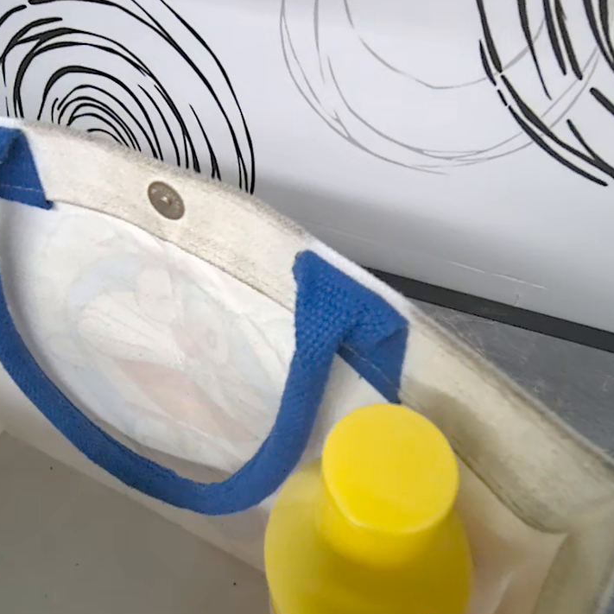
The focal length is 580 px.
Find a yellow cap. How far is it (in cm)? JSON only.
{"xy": [386, 461], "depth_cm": 11.9}
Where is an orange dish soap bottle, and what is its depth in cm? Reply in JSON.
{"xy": [369, 544], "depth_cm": 11.6}
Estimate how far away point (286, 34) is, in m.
0.409
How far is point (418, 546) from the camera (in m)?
0.116
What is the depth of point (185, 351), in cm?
25.1
